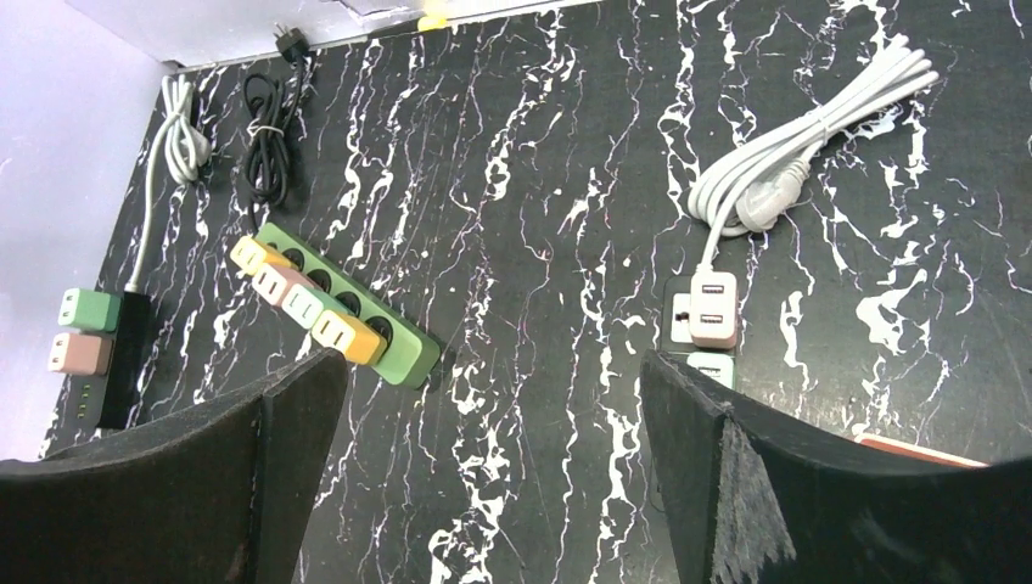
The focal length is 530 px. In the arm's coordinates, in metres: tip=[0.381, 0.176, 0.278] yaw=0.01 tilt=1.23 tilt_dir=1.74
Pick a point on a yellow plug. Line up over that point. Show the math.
Yellow plug: at (342, 333)
Spot straight below the gripper: (650, 425)
Gap right in the picture ~ -0.216 m
Gap up in the picture ~ 0.072 m
Picture right, in the arm's axes = (cos(yaw), sin(yaw)) = (cos(0.01), sin(0.01)) = (1.000, 0.010)
Picture up, in the arm's axes = (-sin(yaw), cos(yaw)) = (-0.010, 1.000)
Move = gap right * picture right + gap up * picture up = -0.216 * (1.000, 0.010) + 0.072 * (-0.010, 1.000) = (-0.217, 0.070) m
Target = tip + move = (0.381, 0.176) + (-0.217, 0.070) = (0.164, 0.246) m
Distance to move = sqrt((-0.217)**2 + 0.070**2) = 0.228 m
Already lined up (within 0.02 m)? 0.228 >= 0.02, so no
